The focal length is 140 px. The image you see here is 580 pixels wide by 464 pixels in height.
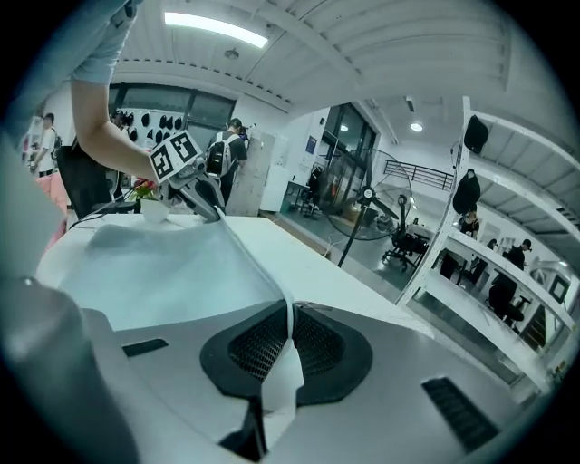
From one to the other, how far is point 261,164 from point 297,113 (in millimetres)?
1509

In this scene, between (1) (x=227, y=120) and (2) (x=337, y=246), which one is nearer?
(2) (x=337, y=246)

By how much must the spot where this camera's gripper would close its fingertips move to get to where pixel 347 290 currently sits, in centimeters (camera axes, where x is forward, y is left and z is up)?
(17.4, -13.4, -7.1)

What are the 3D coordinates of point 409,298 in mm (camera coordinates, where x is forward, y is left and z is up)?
(684, -778, -419)

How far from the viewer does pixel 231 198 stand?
2.496m

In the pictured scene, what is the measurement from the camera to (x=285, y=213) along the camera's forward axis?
3239 millimetres

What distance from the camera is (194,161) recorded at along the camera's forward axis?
0.227m

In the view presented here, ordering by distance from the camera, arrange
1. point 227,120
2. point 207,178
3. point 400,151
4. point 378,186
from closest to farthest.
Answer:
point 207,178 → point 378,186 → point 227,120 → point 400,151

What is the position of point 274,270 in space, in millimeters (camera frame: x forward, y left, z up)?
(284, 35, -76)

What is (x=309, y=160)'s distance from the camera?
349.5 cm

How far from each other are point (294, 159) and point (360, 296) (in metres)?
3.597

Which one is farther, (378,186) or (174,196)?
(378,186)

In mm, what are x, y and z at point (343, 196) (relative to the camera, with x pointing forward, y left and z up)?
(1155, -467, 345)

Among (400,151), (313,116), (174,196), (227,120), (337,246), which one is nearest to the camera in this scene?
(174,196)

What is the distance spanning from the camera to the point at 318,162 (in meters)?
3.981

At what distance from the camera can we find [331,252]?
1.919 meters

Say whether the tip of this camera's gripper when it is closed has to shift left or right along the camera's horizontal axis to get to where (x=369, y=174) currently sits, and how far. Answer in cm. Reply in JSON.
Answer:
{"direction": "right", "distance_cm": 64.5}

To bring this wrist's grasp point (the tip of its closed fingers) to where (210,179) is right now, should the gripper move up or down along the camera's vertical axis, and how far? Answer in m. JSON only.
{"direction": "up", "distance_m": 0.183}

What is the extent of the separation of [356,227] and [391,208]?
1.112 ft

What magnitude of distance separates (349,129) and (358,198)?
4960mm

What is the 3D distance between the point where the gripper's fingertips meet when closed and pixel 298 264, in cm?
23.0

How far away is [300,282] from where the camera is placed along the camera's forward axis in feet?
0.886

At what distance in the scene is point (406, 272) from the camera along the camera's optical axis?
5.513 feet

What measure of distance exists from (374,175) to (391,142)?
281.92 inches

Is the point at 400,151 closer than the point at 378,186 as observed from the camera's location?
No

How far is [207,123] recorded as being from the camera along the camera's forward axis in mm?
2156

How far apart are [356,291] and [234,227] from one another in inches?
15.90
